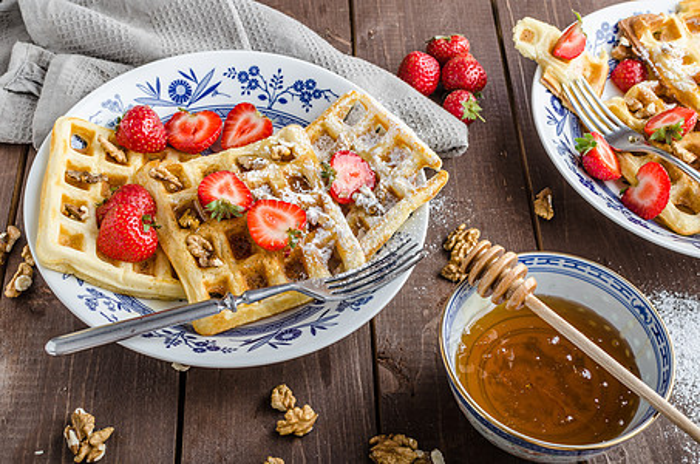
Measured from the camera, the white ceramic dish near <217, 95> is 656 millimetres away.
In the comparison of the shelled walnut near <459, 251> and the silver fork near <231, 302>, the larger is the silver fork.
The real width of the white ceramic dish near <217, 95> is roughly 234 millimetres.
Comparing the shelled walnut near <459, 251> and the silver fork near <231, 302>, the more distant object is the shelled walnut.
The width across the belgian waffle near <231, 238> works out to 102 millimetres.
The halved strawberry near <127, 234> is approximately 31 millimetres in width.
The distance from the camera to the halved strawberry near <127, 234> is 570 millimetres.
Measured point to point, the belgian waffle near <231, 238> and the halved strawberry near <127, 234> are 59 millimetres apart.
